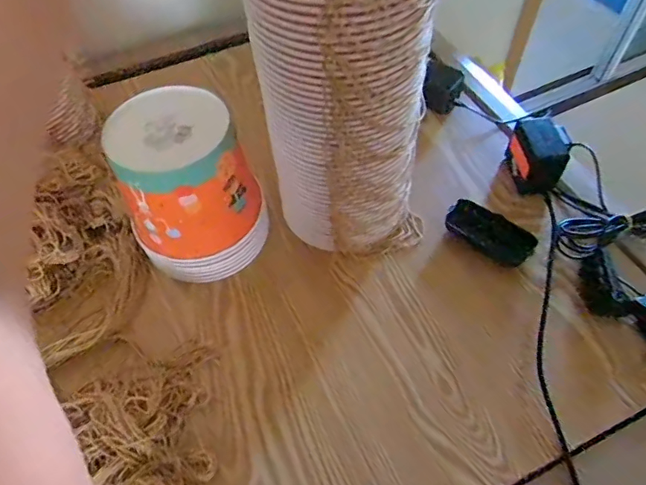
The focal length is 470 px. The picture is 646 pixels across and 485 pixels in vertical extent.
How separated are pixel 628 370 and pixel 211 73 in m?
0.759

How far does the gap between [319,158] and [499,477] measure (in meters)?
0.361

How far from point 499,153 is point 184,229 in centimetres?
45.4

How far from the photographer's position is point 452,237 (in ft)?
1.973

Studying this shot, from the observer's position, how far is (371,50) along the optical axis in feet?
1.203

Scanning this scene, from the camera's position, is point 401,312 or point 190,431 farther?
point 401,312

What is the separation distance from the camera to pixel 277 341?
1.792 ft

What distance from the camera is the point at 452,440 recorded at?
48.2cm

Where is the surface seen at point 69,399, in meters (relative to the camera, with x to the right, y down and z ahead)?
(-0.264, 0.164, 0.490)

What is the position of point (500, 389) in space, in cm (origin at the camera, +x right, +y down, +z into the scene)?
(19.1, 15.8, 50.5)

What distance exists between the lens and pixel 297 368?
52.9 centimetres

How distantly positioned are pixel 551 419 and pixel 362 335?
21.2 cm

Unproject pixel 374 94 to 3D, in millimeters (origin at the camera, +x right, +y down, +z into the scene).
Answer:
(45, -128, 407)

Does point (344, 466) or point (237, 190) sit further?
point (237, 190)

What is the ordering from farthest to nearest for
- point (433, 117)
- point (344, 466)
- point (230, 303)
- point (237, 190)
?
1. point (433, 117)
2. point (230, 303)
3. point (237, 190)
4. point (344, 466)

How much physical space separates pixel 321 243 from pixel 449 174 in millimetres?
222

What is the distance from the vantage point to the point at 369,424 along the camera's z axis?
49.4cm

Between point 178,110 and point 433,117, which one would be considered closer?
point 178,110

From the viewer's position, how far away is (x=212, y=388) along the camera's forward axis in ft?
1.680

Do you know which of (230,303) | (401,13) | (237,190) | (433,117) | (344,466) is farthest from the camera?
(433,117)

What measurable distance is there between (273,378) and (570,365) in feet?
1.079

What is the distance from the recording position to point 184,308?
568 mm

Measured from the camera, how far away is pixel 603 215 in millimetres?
602
